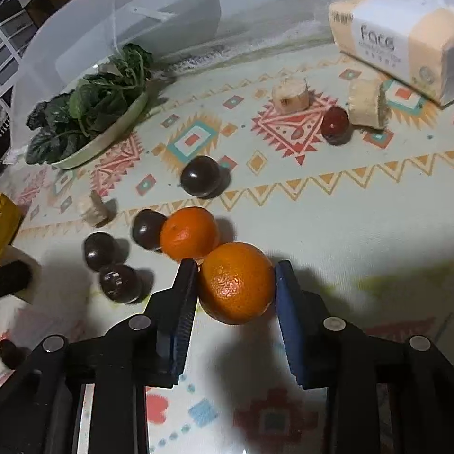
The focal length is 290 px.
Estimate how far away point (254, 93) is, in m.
0.268
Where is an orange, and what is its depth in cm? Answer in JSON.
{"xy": [235, 291], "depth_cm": 10.5}
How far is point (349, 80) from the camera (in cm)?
22.8
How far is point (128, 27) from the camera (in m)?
0.403
